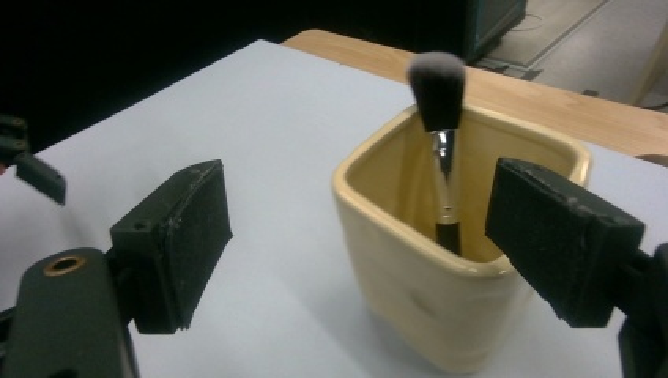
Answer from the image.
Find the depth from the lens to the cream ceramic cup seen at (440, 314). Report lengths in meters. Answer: It's roughly 0.139 meters from the lens.
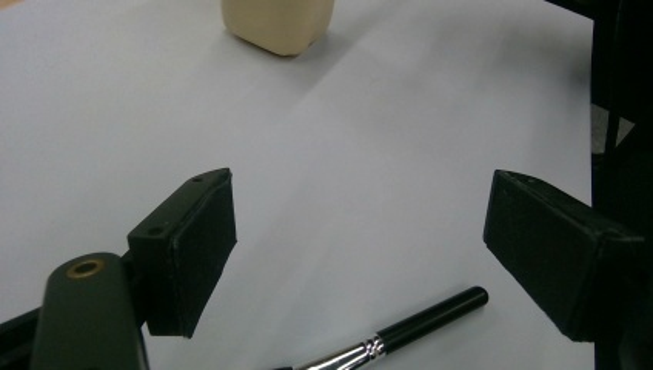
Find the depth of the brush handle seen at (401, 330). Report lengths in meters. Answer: It's roughly 0.172 meters from the lens.
